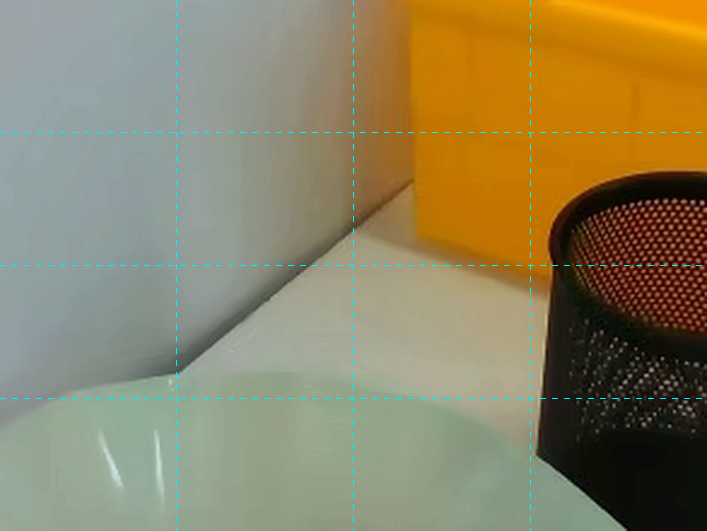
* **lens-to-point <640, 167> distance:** 20.0 inches
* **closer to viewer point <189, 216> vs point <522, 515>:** point <522, 515>
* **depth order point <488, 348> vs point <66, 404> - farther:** point <488, 348>
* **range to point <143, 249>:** 19.1 inches
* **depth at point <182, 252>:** 19.9 inches
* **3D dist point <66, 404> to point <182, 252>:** 4.1 inches
